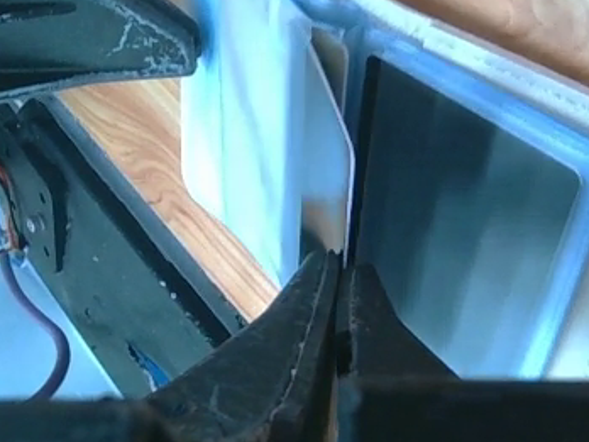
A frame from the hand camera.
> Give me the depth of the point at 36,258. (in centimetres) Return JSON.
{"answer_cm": 44.5}
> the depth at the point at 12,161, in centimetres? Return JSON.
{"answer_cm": 40.2}
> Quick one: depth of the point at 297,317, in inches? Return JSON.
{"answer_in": 4.2}
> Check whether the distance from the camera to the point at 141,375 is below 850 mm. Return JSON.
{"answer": true}
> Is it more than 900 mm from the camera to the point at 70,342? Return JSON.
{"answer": false}
